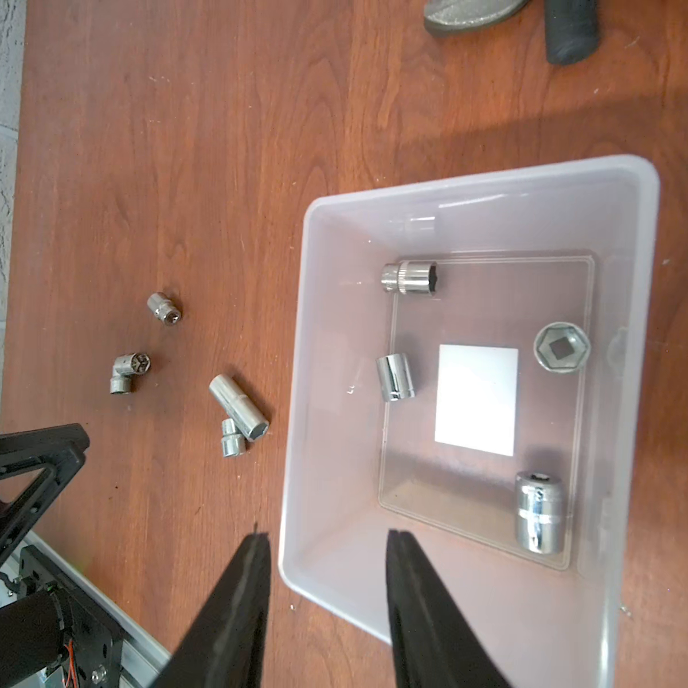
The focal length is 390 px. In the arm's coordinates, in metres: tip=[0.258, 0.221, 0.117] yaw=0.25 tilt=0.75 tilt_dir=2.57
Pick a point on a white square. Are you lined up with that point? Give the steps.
White square: at (477, 371)
Spot straight below the gripper: (453, 463)
Error right in the image ≈ 0.013 m
Error up in the image ≈ 0.041 m
Image right, in the arm's axes = (cos(yaw), sin(yaw)) = (cos(0.25), sin(0.25)) = (0.969, 0.247)
Image up, in the arm's axes = (-sin(yaw), cos(yaw)) = (-0.247, 0.969)
Move = error right × image right + error up × image up = 0.013 × (0.969, 0.247) + 0.041 × (-0.247, 0.969) = (0.002, 0.043) m
Goal = tip + move = (0.258, 0.221) + (0.002, 0.043) = (0.260, 0.264) m
Length of the move = √(0.002² + 0.043²) = 0.043 m
Lined up (within 0.02 m)? 0.043 ≥ 0.02, so no
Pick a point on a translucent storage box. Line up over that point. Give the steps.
Translucent storage box: at (538, 239)
Spot straight below the gripper: (453, 463)
Error right in the image ≈ 0.040 m
Error up in the image ≈ 0.092 m
Image right, in the arm's axes = (cos(yaw), sin(yaw)) = (cos(0.25), sin(0.25)) = (0.969, 0.247)
Image up, in the arm's axes = (-sin(yaw), cos(yaw)) = (-0.247, 0.969)
Move = error right × image right + error up × image up = 0.040 × (0.969, 0.247) + 0.092 × (-0.247, 0.969) = (0.016, 0.099) m
Goal = tip + move = (0.258, 0.221) + (0.016, 0.099) = (0.274, 0.320) m
Length of the move = √(0.016² + 0.099²) = 0.100 m
Lined up before moving (within 0.02 m)? 0.100 ≥ 0.02, so no
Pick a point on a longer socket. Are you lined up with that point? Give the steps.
Longer socket: at (251, 423)
Spot straight below the gripper: (453, 463)
Error right in the image ≈ -0.125 m
Error up in the image ≈ 0.008 m
Image right, in the arm's axes = (cos(yaw), sin(yaw)) = (cos(0.25), sin(0.25)) = (0.969, 0.247)
Image up, in the arm's axes = (-sin(yaw), cos(yaw)) = (-0.247, 0.969)
Move = error right × image right + error up × image up = -0.125 × (0.969, 0.247) + 0.008 × (-0.247, 0.969) = (-0.123, -0.023) m
Goal = tip + move = (0.258, 0.221) + (-0.123, -0.023) = (0.135, 0.198) m
Length of the move = √((-0.123)² + (-0.023)²) = 0.125 m
Lined up (within 0.02 m)? 0.125 ≥ 0.02, so no
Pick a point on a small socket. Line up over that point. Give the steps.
Small socket: at (160, 304)
Spot straight below the gripper: (453, 463)
Error right in the image ≈ -0.229 m
Error up in the image ≈ 0.087 m
Image right, in the arm's axes = (cos(yaw), sin(yaw)) = (cos(0.25), sin(0.25)) = (0.969, 0.247)
Image up, in the arm's axes = (-sin(yaw), cos(yaw)) = (-0.247, 0.969)
Move = error right × image right + error up × image up = -0.229 × (0.969, 0.247) + 0.087 × (-0.247, 0.969) = (-0.243, 0.028) m
Goal = tip + move = (0.258, 0.221) + (-0.243, 0.028) = (0.015, 0.249) m
Length of the move = √((-0.243)² + 0.028²) = 0.245 m
Lined up before moving (within 0.02 m)? 0.245 ≥ 0.02, so no
